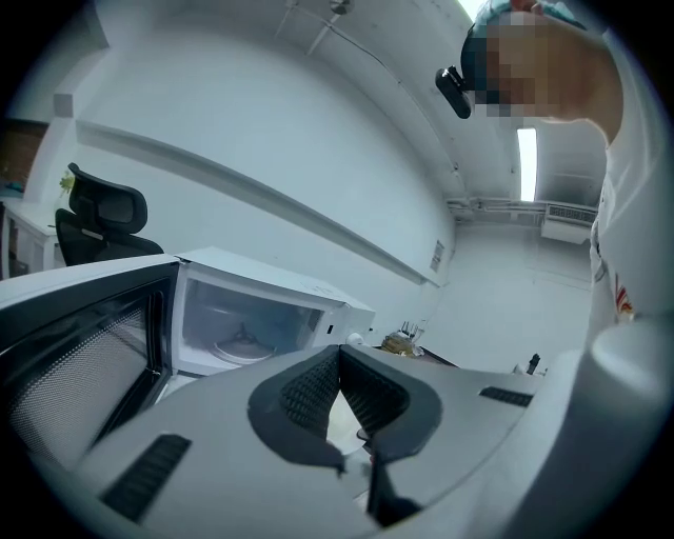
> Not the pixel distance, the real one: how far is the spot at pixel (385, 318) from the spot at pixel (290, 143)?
That's roughly 236 cm.
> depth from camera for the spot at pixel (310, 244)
I'd estimate 144 cm.
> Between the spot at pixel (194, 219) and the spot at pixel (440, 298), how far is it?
Somewhere around 388 cm.
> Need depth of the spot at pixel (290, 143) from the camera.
104 cm or so.
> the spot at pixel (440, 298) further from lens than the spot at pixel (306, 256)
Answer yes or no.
yes
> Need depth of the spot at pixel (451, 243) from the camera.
Roughly 285 cm.
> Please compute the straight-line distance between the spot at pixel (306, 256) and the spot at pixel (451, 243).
It comes to 301 cm.
